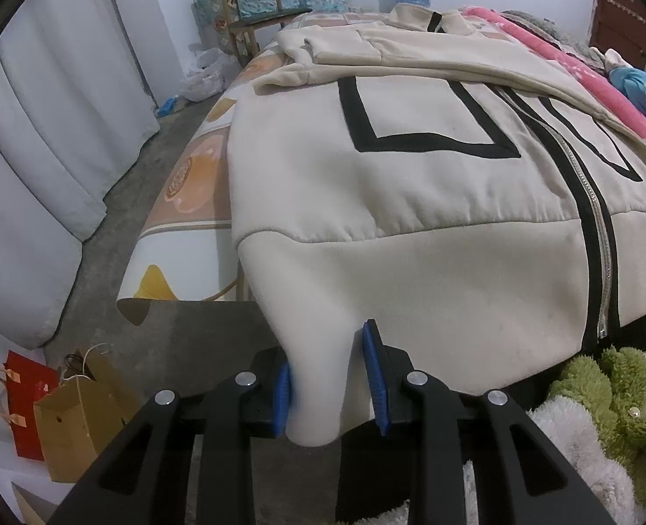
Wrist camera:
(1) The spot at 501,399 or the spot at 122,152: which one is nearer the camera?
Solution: the spot at 501,399
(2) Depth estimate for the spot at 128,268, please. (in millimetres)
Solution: around 148 millimeters
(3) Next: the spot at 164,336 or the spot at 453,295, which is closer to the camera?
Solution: the spot at 453,295
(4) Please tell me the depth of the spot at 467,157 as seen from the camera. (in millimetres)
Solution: around 140 millimeters
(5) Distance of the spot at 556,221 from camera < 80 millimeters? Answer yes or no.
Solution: no
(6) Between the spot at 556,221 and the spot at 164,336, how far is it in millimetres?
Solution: around 817 millimeters
